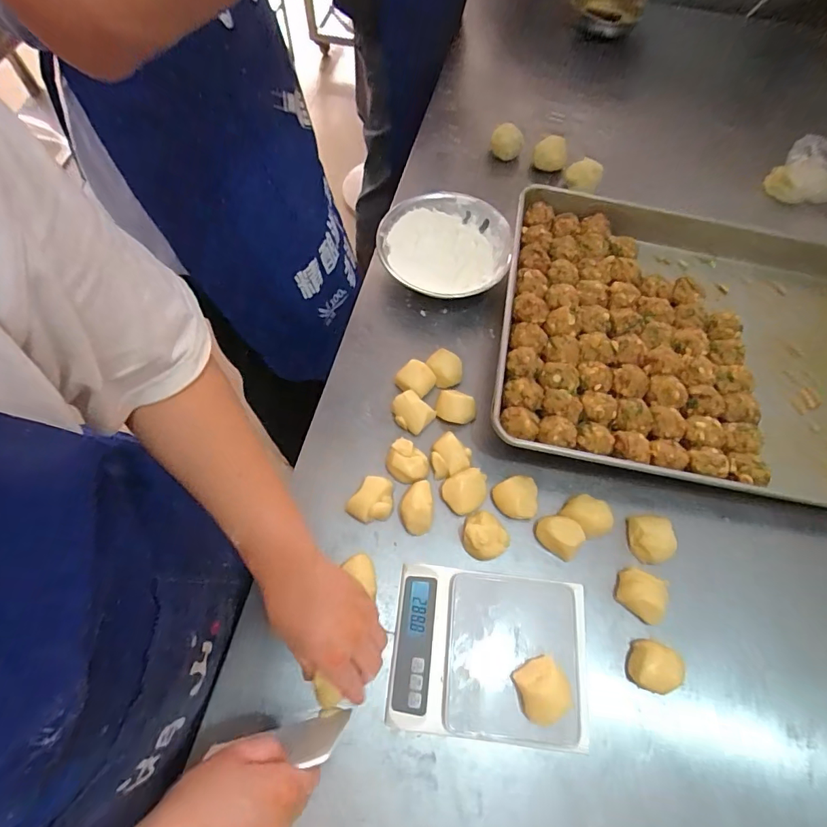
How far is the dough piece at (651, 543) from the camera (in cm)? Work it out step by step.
Opposite edges: (627, 540), (677, 540)
Real span: about 5.5 cm
Span in pixels = 677 - 627 = 50 px
Focal length: about 460 px
Depth = focal length * real span / span in pixels = 460 * 5.5 / 50 = 50.6 cm
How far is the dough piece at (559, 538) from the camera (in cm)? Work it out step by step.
Opposite edges: (537, 520), (579, 549)
Real span: about 5.7 cm
Span in pixels = sqrt((579 - 537)^2 + (549 - 520)^2) = 51 px
Depth = focal length * real span / span in pixels = 460 * 5.7 / 51 = 51.4 cm
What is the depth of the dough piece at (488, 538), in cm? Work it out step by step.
Opposite edges: (485, 510), (485, 561)
Real span: about 5.6 cm
Span in pixels = 561 - 510 = 51 px
Depth = focal length * real span / span in pixels = 460 * 5.6 / 51 = 50.5 cm
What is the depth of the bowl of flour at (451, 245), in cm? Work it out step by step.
Opposite edges: (376, 245), (511, 245)
Real span: about 19.5 cm
Span in pixels = 511 - 376 = 135 px
Depth = focal length * real span / span in pixels = 460 * 19.5 / 135 = 66.4 cm
